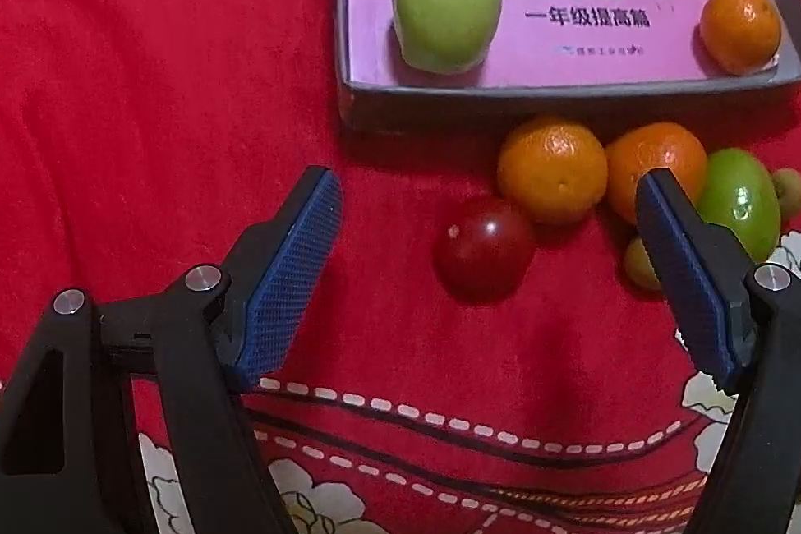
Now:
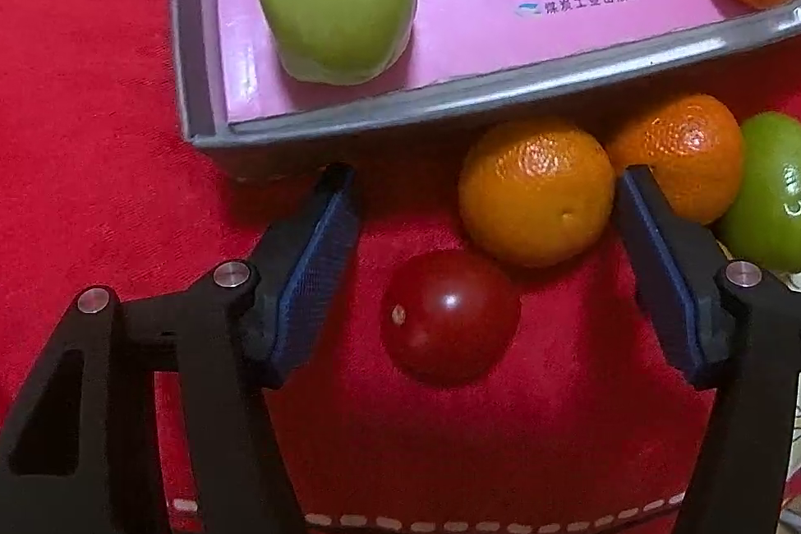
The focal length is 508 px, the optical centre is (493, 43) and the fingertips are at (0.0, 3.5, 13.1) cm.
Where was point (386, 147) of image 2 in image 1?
[454, 121]
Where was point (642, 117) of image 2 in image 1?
[634, 132]
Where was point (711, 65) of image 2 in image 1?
[686, 99]
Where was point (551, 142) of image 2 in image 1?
[566, 133]
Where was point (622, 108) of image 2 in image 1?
[620, 122]
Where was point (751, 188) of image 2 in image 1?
[710, 195]
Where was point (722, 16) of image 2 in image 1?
[704, 75]
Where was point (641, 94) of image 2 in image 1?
[635, 114]
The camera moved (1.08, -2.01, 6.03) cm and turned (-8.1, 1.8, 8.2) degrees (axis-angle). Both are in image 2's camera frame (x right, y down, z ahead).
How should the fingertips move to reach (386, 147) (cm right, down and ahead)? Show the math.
Same point in image 1: (454, 121)
Lens distortion: small
Corrected for the turn = (454, 121) rotated by (8.1, -1.8, -8.2) degrees = (445, 55)
Parallax in y = 55 - 147 = -92 px
Pixels from centre = 55 - 43 = 12 px
Depth = (focal length * move down - pixels from centre * move ahead) / parallax = (508 * (-2.01) - 12 * 6.03) / (-92) = (-1021.08 - 72.36) / (-92) = -1093.44 / (-92) = 11.9 cm
Right of the camera = (x - centre x) * depth / focal length = (386 - 493) * 11.9 / 508 = -2.5 cm
Down from the camera = (y - centre y) * depth / focal length = (147 - 43) * 11.9 / 508 = 2.4 cm
Offset = (right, down, depth) - fingertips = (-2.5, 2.4, 11.9) - (0.0, 3.5, 13.1) = (-2.5, -1.1, -1.2) cm
Between the fingers? maybe
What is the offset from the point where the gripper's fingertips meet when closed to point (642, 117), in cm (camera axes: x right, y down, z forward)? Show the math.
Same point in image 1: (634, 132)
Lens distortion: small
Corrected for the turn = (634, 132) rotated by (8.1, -1.8, -8.2) degrees = (621, 40)
Parallax in y = 40 - 117 = -77 px
Pixels from centre = 40 - 43 = -3 px
Depth = (focal length * move down - pixels from centre * move ahead) / parallax = (508 * (-2.01) - (-3) * 6.03) / (-77) = (-1021.08 - (-18.09)) / (-77) = -1002.99 / (-77) = 13.0 cm
Right of the camera = (x - centre x) * depth / focal length = (642 - 493) * 13.0 / 508 = 3.8 cm
Down from the camera = (y - centre y) * depth / focal length = (117 - 43) * 13.0 / 508 = 1.9 cm
Offset = (right, down, depth) - fingertips = (3.8, 1.9, 13.0) - (0.0, 3.5, 13.1) = (3.8, -1.6, -0.1) cm
Between the fingers? maybe
